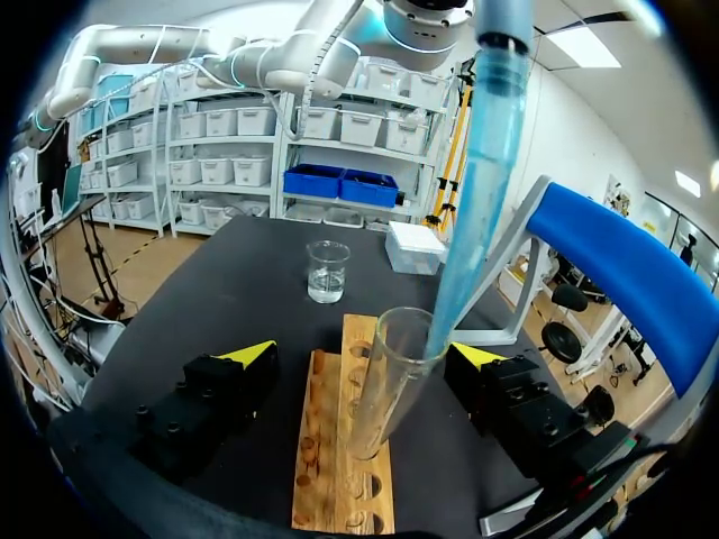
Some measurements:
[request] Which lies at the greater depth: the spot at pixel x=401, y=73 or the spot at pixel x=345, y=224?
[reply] The spot at pixel x=345, y=224, I'd say.
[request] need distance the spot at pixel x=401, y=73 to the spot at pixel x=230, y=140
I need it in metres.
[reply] Close to 1.37m.
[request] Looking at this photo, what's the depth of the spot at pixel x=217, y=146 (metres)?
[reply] About 1.81m from the camera.
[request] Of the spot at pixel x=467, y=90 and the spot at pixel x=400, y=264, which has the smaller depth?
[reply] The spot at pixel x=400, y=264 is the nearer one.
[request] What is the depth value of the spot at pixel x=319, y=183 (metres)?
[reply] I'd estimate 1.61m.
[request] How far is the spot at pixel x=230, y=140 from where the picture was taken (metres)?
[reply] About 1.44m.
